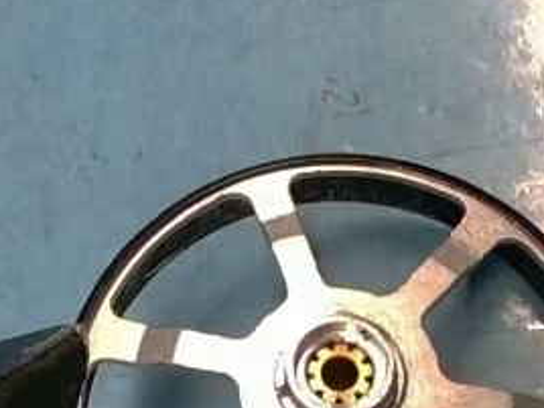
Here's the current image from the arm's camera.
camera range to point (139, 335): 10.8 cm
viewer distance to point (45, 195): 17.8 cm
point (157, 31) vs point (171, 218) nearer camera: Point (171, 218)
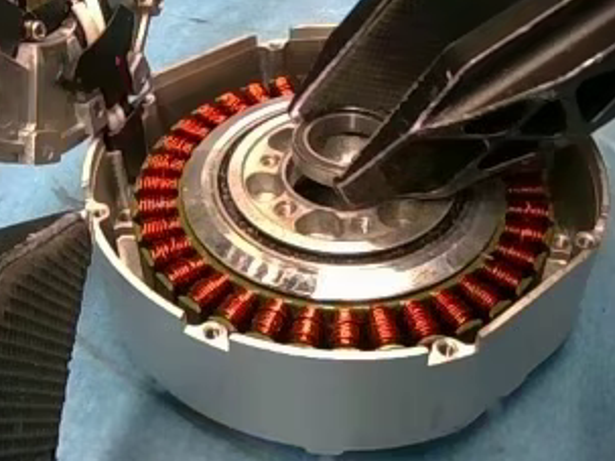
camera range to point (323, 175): 14.2 cm
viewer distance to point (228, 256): 13.6 cm
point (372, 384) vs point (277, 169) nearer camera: Point (372, 384)
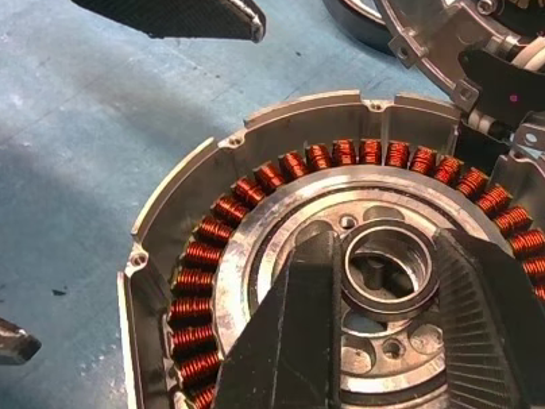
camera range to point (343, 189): 11.7 cm
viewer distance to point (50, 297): 13.9 cm
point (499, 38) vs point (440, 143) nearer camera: Point (499, 38)
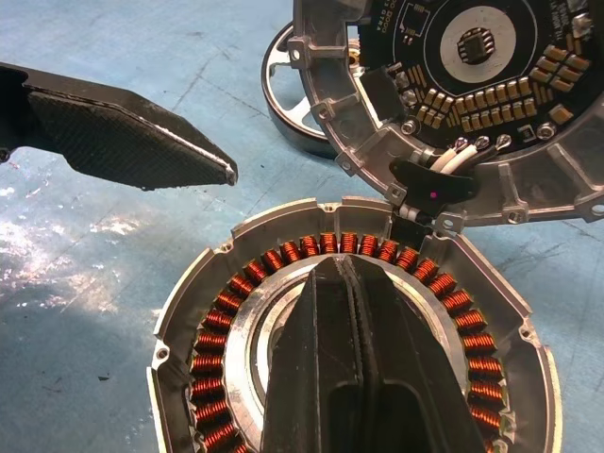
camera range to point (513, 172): 9.0 cm
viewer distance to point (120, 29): 26.1 cm
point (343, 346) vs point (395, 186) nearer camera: Point (343, 346)
